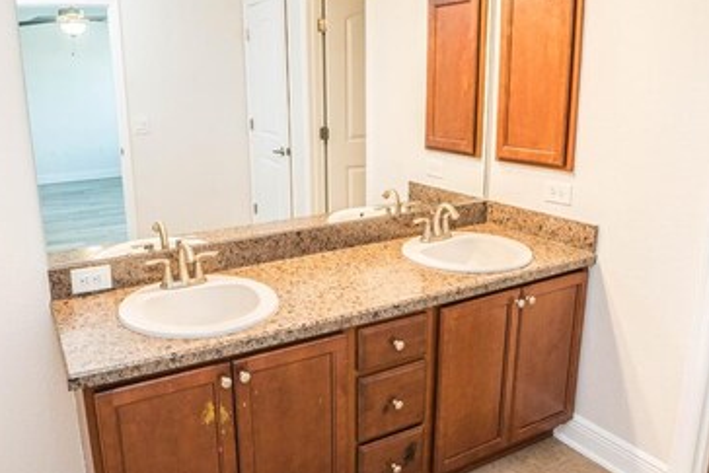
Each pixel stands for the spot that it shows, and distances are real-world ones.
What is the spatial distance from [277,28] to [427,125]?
0.78 meters

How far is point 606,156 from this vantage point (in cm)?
217

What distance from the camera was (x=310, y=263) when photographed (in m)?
2.12

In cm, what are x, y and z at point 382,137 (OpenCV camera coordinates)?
(11, -41, 244)

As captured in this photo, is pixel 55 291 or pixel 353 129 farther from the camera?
pixel 353 129

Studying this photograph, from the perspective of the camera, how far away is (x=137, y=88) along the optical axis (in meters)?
1.90

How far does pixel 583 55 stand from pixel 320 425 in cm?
156

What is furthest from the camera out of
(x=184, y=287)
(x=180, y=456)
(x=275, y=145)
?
(x=275, y=145)

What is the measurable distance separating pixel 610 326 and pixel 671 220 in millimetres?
468

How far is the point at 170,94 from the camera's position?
1.96 meters

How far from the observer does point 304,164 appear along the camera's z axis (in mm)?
2266

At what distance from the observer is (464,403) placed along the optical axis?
2092mm

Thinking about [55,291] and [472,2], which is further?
[472,2]

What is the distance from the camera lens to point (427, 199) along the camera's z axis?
257 centimetres

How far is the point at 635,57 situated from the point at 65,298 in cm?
199

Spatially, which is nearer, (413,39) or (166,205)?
(166,205)

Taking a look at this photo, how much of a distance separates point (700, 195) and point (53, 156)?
1.98 meters

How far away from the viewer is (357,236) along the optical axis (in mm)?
2332

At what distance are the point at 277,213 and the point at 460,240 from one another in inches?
29.3

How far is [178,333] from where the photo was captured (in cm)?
149

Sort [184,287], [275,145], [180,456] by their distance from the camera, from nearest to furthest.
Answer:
[180,456] → [184,287] → [275,145]

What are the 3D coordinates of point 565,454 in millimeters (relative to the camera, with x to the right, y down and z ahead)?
(807, 845, 2441)

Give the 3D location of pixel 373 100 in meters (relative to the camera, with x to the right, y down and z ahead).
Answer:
(0.07, -0.55, 2.38)
